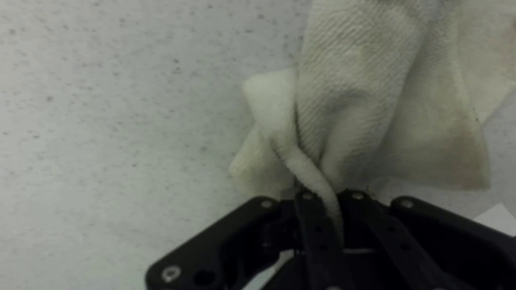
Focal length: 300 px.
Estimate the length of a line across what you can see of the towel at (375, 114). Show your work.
Actual span ≈ 13.1 cm
Endpoints: (252, 114), (490, 114)
Span in the image = 490 − 252 = 238 px
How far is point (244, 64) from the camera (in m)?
0.152
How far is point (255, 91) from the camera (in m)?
0.150
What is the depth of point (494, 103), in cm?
16.0
